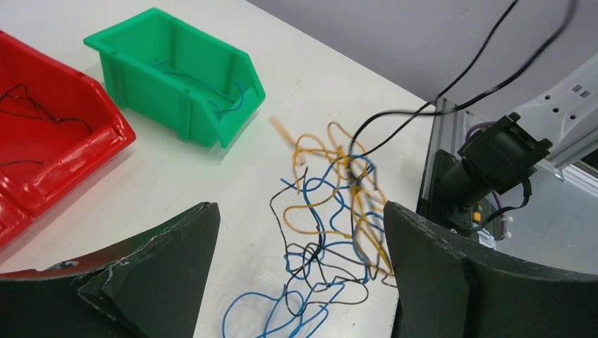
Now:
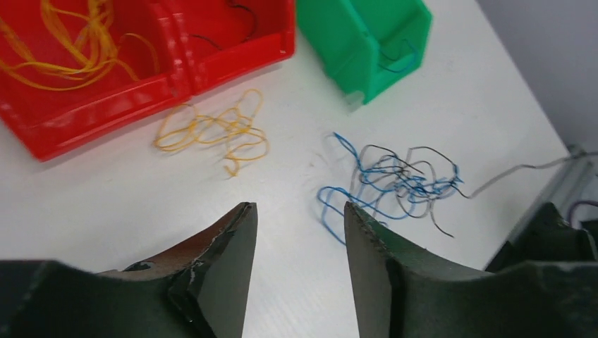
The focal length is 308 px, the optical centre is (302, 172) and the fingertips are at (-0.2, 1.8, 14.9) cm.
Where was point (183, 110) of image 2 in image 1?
[34, 237]
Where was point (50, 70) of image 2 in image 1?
out of view
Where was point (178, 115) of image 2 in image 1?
[30, 245]
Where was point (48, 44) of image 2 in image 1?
out of view
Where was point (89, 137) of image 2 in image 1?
out of view
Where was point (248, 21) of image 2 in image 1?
[82, 128]
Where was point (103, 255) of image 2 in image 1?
out of view
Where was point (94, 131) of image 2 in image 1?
out of view
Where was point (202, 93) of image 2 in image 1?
[45, 211]
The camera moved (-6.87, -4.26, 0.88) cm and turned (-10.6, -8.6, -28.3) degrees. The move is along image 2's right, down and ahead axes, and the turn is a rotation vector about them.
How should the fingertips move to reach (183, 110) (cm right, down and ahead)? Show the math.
In image 1: (34, 237)
Lens distortion: small
With the camera's turn undone = (34, 237) rotated by (10.6, 8.6, 28.3) degrees = (116, 66)
Shift in x = 116 − 183 = -67 px
Pixels from centre = 116 − 302 = -186 px
Depth = (focal length × move right − pixels from centre × move ahead) ÷ shift = (308 × (-6.87) − (-186) × 0.88) ÷ (-67) = (-2115.96 − (-163.68)) ÷ (-67) = -1952.28 ÷ (-67) = 29.1 cm
Right of the camera ≈ -11.4 cm
Down from the camera ≈ -6.0 cm
From the fingertips = (right, down, depth) − fingertips = (-11.4, -6.0, 29.1) − (-0.2, 1.8, 14.9) = (-11.2, -7.8, 14.2) cm
Would closing now pinch that exact spot? no
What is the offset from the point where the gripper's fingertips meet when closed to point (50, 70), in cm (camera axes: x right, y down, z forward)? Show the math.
In image 1: out of view, so can't triangulate
Depth by eye ≈ 23.4 cm
Right of the camera ≈ -19.5 cm
Down from the camera ≈ -7.9 cm
From the fingertips = (right, down, depth) − fingertips = (-19.5, -7.9, 23.4) − (-0.2, 1.8, 14.9) = (-19.3, -9.7, 8.5) cm
Would closing now pinch that exact spot? no
